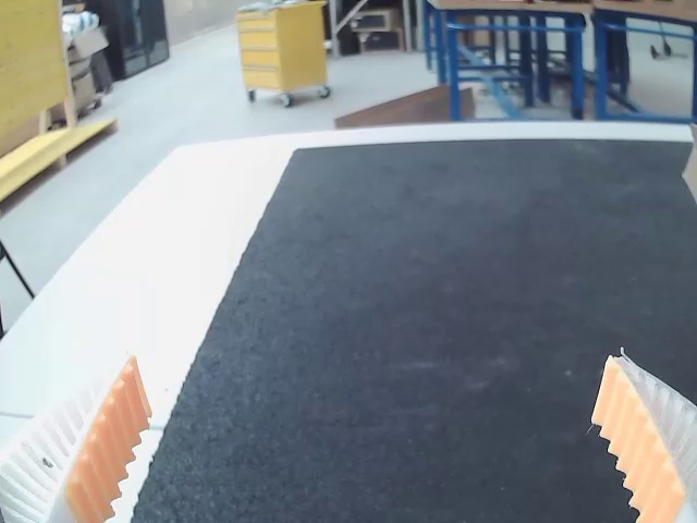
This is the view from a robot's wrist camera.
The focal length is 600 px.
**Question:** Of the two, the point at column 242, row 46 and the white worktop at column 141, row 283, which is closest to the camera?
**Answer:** Checking the point at column 242, row 46 against the white worktop at column 141, row 283, the one with less depth is the white worktop at column 141, row 283.

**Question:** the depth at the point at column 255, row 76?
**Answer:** The estimated depth of the point at column 255, row 76 from the camera is 508 cm.

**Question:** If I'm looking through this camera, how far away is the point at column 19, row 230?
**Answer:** Relative to the camera, the point at column 19, row 230 sits at a depth of 303 cm.

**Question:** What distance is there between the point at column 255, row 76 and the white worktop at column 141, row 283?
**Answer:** The direct distance between the point at column 255, row 76 and the white worktop at column 141, row 283 works out to 488 cm.

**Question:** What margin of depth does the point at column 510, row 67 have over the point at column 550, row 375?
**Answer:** Along the optical axis, the point at column 510, row 67 lies beyond the point at column 550, row 375 by 405 cm.

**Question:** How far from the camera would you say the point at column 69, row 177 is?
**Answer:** The point at column 69, row 177 lies at roughly 387 cm from the camera.

